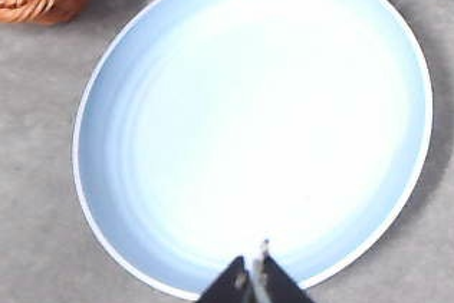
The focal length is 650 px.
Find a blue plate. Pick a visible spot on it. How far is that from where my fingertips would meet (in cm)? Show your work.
Where the fingertips would meet: at (258, 302), depth ≈ 12.3 cm
Blue plate: at (255, 124), depth ≈ 36.8 cm
Ahead = object depth - fingertip depth = 36.8 - 12.3 = 24.5 cm
Right of the fingertips ≈ 0.0 cm
Down from the fingertips ≈ -4.3 cm
Total distance = sqrt(ahead^2 + right^2 + down^2) = sqrt(24.5^2 + 0.0^2 + (-4.3)^2) = 24.9 cm
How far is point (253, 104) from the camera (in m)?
0.373
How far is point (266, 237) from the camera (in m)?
0.337
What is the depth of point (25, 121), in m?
0.417
